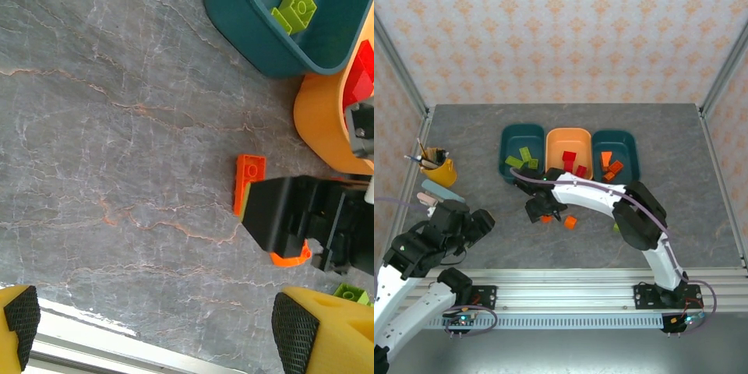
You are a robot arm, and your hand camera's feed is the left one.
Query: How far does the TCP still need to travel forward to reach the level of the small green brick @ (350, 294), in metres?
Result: 0.244 m
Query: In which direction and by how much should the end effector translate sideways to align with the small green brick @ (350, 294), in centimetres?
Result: right by 26.6 cm
